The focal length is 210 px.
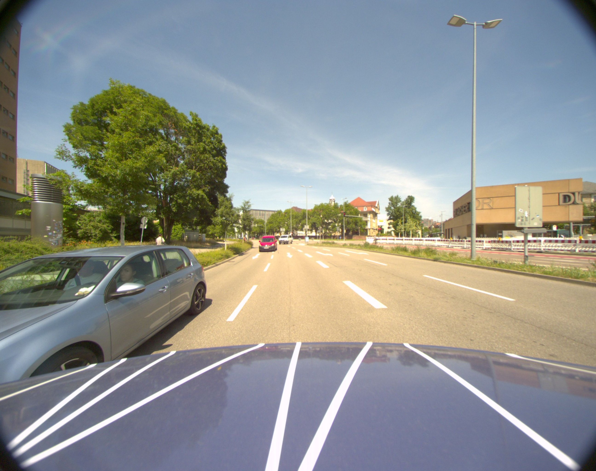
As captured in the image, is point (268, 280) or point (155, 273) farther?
point (268, 280)

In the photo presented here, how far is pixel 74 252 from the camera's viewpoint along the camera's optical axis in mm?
10292

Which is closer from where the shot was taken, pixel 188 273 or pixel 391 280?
pixel 188 273

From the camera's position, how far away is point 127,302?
236 centimetres

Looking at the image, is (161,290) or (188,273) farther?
(188,273)

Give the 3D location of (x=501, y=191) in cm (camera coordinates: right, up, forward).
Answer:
(2487, 571, 2568)

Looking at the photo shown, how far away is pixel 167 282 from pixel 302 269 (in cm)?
762

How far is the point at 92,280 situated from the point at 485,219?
1394 inches

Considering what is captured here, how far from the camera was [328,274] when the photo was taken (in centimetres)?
928

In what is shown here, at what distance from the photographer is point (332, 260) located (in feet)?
47.5

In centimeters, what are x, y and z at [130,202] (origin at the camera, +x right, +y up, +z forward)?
(-547, 115, 678)

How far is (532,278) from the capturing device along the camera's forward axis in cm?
682

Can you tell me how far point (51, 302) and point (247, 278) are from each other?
5.99m

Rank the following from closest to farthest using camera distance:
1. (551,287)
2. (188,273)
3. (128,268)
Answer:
(128,268) → (188,273) → (551,287)

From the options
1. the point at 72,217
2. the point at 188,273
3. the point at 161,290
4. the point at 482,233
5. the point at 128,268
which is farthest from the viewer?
the point at 482,233

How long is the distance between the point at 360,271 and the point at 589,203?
119804 millimetres

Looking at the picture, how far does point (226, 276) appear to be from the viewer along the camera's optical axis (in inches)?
372

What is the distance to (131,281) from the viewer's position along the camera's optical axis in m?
4.10

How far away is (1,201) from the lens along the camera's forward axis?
615 inches

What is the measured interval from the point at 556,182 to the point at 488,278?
93.7 ft

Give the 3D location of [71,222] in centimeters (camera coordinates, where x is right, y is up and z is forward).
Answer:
(-1453, 99, 1335)

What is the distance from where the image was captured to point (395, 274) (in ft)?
28.7

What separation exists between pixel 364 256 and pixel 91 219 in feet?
104
